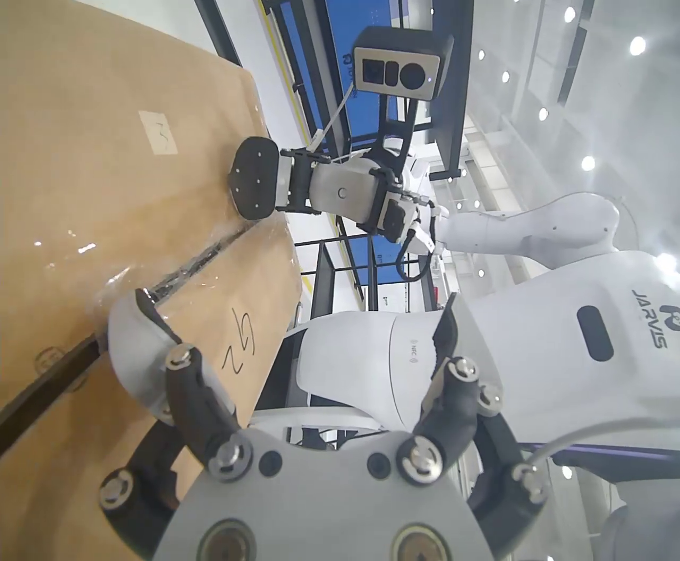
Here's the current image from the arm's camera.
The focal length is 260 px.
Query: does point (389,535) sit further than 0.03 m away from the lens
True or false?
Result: true
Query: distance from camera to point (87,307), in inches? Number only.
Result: 3.6
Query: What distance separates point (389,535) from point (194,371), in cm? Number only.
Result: 6.3
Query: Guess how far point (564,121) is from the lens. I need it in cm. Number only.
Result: 331.1
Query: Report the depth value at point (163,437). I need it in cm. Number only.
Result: 7.8
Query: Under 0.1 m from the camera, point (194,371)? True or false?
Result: true
